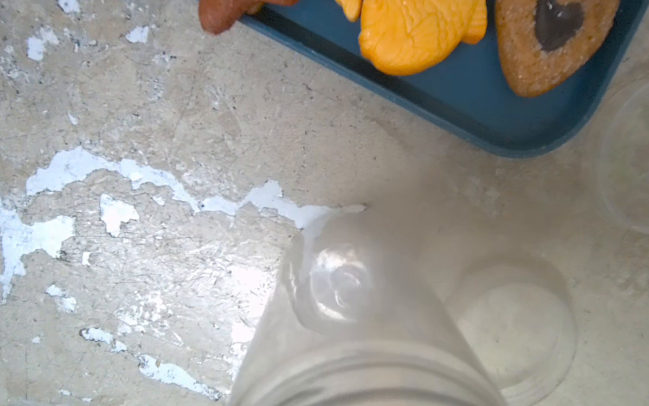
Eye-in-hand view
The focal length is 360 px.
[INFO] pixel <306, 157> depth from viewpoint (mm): 163
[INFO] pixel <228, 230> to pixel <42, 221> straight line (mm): 78
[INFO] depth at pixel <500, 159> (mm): 161
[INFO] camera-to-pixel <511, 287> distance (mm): 170
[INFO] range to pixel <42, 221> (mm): 171
